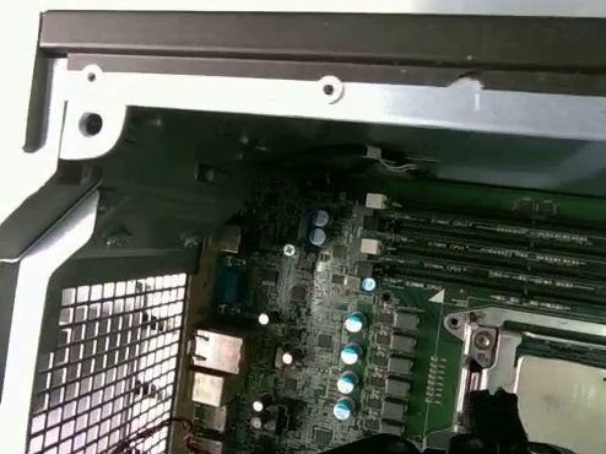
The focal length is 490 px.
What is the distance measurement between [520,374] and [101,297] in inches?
6.53

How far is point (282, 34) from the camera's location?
0.086 metres

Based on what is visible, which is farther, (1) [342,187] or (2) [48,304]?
(1) [342,187]

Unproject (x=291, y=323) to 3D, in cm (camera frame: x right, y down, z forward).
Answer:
(-0.6, 4.7, 23.8)

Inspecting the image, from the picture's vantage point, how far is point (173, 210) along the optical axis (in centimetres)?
15.2

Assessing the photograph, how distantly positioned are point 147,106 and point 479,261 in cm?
16.2

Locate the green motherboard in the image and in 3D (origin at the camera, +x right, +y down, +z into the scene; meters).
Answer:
(290, 329), at (-0.006, 0.050, 0.238)

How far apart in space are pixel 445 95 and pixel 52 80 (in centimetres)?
8.0

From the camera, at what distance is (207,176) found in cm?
15.7

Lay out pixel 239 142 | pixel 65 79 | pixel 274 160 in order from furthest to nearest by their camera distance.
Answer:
pixel 274 160 > pixel 239 142 > pixel 65 79

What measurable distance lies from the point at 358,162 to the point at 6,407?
147mm

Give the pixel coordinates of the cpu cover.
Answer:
(552,344)

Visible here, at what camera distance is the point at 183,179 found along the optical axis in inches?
5.77

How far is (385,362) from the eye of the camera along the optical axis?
222mm

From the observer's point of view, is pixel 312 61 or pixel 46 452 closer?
pixel 312 61

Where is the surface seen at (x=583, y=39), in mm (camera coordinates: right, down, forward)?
(43, -28, 72)

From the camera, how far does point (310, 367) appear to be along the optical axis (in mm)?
234

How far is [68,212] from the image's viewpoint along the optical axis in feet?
0.381

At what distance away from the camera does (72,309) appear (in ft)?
0.485
